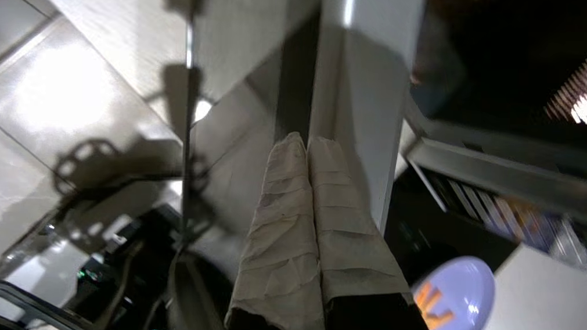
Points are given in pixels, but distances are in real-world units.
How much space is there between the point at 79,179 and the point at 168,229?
1.040 ft

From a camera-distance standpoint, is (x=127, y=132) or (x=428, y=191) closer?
(x=428, y=191)

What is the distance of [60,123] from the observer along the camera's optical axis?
1009 mm

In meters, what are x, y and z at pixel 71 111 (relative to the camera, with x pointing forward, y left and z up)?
(1.012, 0.613, 0.149)

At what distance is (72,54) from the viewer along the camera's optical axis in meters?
0.969

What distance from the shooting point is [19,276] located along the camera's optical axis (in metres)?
0.853

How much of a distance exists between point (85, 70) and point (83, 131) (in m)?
0.168

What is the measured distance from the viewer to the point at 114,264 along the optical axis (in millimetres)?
1005

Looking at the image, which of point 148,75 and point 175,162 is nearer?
point 148,75

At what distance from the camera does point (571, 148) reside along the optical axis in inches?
12.71

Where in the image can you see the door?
[360,103]

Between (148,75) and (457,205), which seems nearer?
(148,75)

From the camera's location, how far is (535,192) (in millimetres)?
356

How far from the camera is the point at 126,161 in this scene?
43.34 inches

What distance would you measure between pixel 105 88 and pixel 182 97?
2.549 feet

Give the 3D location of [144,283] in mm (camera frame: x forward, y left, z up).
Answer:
(1034, 419, -331)

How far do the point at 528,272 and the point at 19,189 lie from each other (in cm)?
125.3

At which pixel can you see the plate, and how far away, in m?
(468, 301), 0.652 m

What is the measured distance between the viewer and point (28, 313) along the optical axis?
37.3 cm
